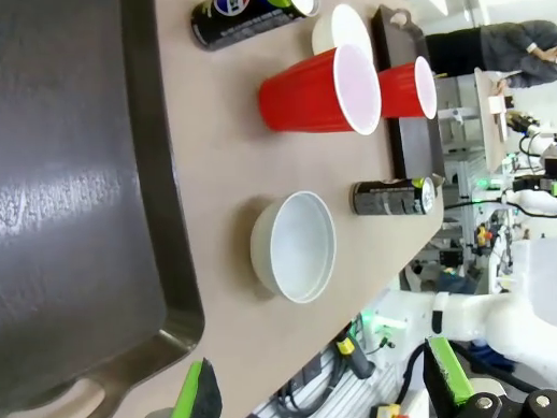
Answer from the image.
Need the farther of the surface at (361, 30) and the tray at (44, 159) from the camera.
the surface at (361, 30)
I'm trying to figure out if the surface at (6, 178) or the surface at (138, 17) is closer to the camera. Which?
the surface at (6, 178)
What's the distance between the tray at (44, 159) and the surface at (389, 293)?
about 928 mm
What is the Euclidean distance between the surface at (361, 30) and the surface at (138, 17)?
about 367 mm
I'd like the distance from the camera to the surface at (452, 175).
about 2259 mm
